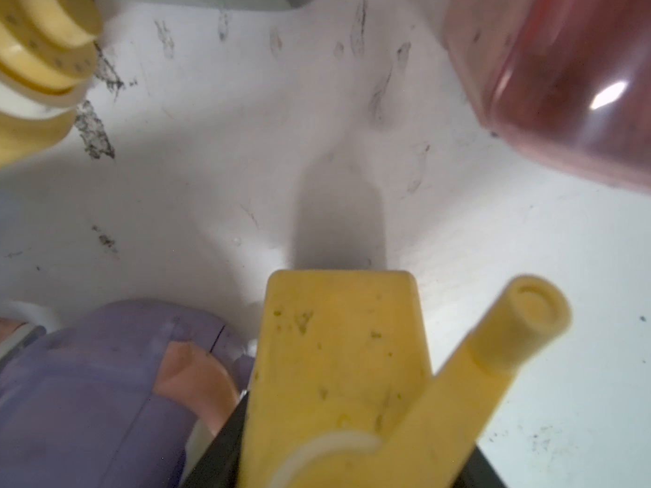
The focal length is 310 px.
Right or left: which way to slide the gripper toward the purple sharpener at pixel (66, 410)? Left
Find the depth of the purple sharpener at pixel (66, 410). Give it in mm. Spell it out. Eighty millimetres
